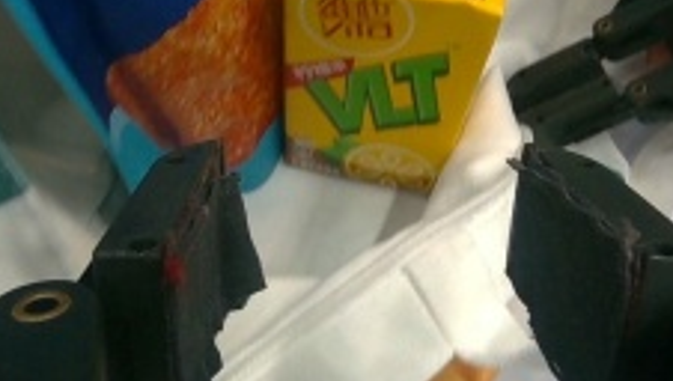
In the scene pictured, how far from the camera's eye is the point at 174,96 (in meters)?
0.19

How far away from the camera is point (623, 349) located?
0.08 metres

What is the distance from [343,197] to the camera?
0.27m

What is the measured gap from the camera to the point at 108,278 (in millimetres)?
74

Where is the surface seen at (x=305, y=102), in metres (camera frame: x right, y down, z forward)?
(-0.011, -0.031, 0.229)

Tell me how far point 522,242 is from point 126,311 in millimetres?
61

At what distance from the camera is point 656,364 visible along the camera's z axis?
79 mm

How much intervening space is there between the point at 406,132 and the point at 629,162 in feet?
0.36

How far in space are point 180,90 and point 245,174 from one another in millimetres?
65

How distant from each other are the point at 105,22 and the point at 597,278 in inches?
4.85

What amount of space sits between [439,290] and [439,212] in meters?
0.04

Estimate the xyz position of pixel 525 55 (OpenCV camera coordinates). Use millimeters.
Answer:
(86, -62, 295)

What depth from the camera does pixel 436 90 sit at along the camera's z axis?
0.21m

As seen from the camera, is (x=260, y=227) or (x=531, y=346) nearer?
(x=531, y=346)

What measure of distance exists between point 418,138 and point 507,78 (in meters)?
0.08

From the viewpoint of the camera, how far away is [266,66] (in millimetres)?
222

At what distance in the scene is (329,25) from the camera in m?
0.19

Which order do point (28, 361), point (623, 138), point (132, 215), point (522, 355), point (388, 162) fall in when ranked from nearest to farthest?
point (28, 361)
point (132, 215)
point (522, 355)
point (388, 162)
point (623, 138)

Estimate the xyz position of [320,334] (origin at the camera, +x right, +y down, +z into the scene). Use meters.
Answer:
(-0.004, 0.037, 0.165)

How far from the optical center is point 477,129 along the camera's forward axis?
232 millimetres

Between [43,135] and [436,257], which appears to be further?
[43,135]

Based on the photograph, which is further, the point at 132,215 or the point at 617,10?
the point at 617,10

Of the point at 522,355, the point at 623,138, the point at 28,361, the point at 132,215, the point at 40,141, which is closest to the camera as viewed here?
the point at 28,361
